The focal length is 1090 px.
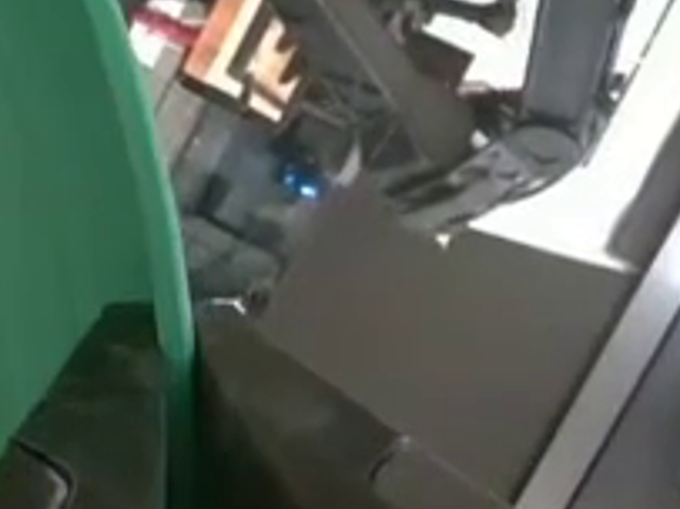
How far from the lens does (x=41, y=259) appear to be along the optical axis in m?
0.12

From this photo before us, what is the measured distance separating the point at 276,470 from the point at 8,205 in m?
0.07

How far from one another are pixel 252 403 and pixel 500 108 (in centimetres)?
59.9

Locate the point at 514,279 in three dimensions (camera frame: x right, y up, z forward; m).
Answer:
(0.602, -0.083, 4.198)

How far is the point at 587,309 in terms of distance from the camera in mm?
4172

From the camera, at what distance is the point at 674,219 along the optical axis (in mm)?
4101

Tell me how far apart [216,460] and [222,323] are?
0.056 ft

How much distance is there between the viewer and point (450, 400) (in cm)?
427.0

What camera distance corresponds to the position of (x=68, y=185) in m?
0.12

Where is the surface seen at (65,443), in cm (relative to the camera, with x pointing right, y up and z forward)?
(-1.9, -1.3, 7.3)

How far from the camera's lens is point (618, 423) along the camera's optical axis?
4181 millimetres

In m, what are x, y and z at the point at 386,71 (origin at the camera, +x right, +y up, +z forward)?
(0.025, 0.107, 0.656)

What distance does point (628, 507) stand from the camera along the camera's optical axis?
4193 mm

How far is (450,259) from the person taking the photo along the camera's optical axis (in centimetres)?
420.0

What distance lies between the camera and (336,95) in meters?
0.67

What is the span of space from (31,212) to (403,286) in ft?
13.46

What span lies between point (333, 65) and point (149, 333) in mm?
568

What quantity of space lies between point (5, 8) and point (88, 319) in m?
0.04
